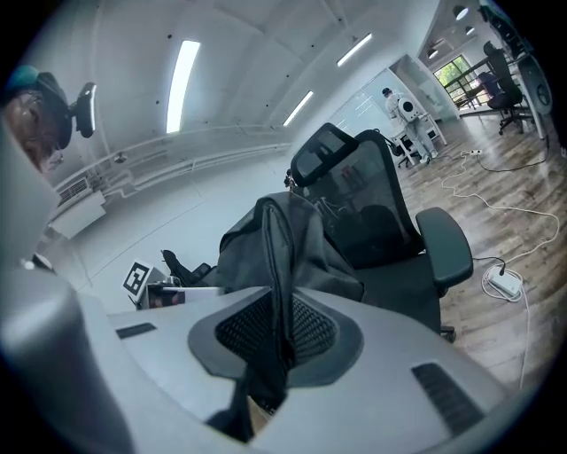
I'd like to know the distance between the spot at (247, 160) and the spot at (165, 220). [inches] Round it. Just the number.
105
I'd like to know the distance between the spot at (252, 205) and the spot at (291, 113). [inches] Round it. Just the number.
112
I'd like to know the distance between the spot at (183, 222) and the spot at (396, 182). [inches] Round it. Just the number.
113
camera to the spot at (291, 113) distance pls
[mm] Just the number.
3159
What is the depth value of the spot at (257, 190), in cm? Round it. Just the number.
346
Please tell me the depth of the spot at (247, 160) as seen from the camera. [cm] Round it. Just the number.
364
